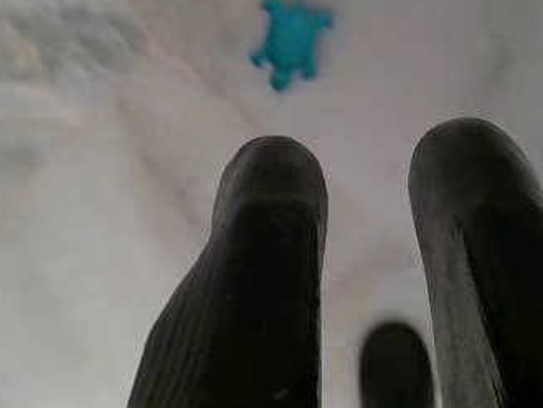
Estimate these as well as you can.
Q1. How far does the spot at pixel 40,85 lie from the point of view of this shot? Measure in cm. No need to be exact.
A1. 68 cm

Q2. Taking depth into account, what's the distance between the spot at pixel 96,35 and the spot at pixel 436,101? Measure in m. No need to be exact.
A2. 0.34 m

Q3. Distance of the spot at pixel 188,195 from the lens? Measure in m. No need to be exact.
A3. 0.66 m

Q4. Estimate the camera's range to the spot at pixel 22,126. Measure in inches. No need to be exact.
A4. 27 in

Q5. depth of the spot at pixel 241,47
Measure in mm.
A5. 653 mm

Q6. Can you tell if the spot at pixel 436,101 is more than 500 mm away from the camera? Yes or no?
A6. Yes

